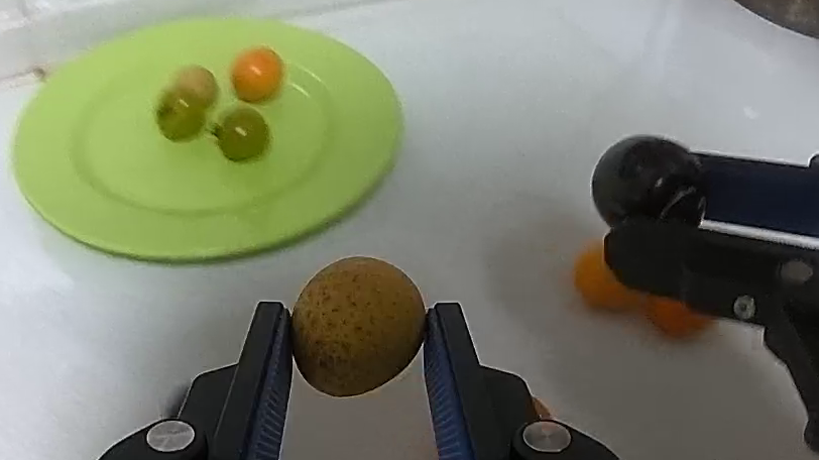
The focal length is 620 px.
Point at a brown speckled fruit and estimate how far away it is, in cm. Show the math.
Location: (357, 327)
Edge pixels: (359, 256), (359, 395)
Apparent size = 395 − 256 = 139 px
Real size ≈ 2.8 cm
Depth = focal length × real size / apparent size = 620 × 2.8 / 139 = 12.5 cm
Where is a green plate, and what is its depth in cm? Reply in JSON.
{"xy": [123, 196], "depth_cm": 30.0}
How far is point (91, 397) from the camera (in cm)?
21.7
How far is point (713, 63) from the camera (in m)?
0.475
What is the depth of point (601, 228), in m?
0.309
